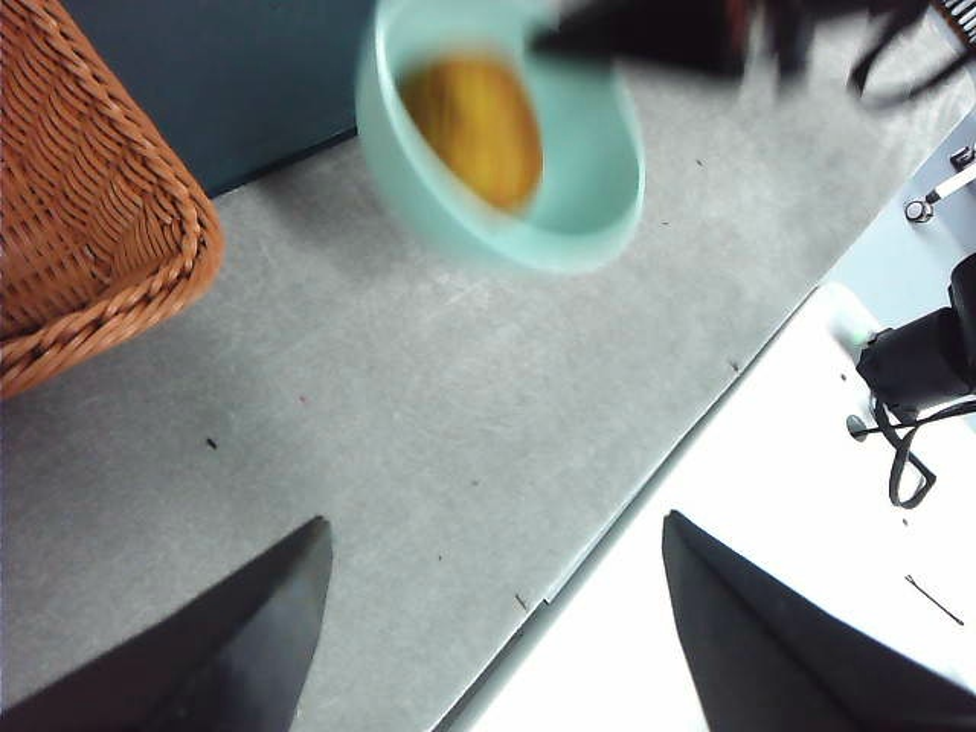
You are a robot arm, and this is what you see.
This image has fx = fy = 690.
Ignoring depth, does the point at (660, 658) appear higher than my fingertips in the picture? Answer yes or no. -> no
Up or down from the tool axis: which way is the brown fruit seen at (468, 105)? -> up
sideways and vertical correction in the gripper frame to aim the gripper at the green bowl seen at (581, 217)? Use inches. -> 1.5 inches to the right and 0.9 inches up
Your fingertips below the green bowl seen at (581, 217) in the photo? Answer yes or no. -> yes
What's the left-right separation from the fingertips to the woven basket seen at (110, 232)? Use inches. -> 6.2 inches to the left
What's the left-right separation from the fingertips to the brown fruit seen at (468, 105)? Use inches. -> 0.6 inches to the left
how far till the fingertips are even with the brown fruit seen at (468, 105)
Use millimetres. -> about 224 millimetres
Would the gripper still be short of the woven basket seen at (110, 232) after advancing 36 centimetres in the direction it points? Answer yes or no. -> no
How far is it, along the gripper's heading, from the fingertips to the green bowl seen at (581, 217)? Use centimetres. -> about 23.1 centimetres
